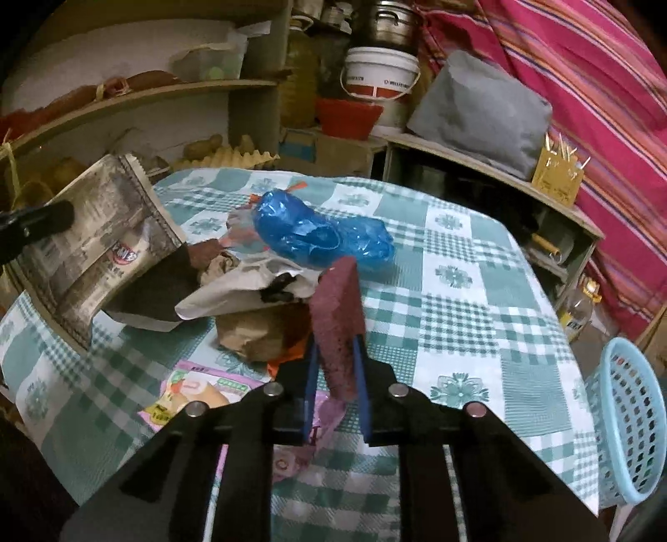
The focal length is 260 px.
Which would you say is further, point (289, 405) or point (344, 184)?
point (344, 184)

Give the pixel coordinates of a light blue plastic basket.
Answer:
[630, 421]

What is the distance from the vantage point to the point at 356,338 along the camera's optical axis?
0.117 meters

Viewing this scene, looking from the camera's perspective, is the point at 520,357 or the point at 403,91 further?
the point at 403,91

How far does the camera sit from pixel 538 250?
626 millimetres

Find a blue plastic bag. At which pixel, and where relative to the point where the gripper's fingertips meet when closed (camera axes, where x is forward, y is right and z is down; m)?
[321, 235], offset (0.043, -0.010, -0.062)

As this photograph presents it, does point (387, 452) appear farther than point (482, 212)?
No

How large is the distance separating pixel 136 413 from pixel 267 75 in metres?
0.883

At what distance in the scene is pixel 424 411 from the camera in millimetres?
66

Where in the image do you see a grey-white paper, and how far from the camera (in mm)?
(242,287), 122 mm

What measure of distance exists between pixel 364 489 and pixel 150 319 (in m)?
0.177

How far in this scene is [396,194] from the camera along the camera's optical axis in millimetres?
419

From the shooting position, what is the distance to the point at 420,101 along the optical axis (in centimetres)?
80.7

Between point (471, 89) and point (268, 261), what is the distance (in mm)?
845

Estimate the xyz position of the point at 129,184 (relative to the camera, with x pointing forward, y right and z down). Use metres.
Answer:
(0.128, -0.142, -0.062)

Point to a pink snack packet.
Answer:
(192,396)

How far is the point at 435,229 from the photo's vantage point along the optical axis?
36.1 centimetres

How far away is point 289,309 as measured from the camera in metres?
0.154

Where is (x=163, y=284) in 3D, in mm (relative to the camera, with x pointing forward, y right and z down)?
(159, -126, 8)

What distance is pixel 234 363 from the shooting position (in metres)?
0.166

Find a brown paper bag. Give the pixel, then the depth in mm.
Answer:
[254,329], 145 mm

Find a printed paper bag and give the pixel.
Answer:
[96, 245]

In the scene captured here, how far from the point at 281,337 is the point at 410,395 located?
0.326 ft
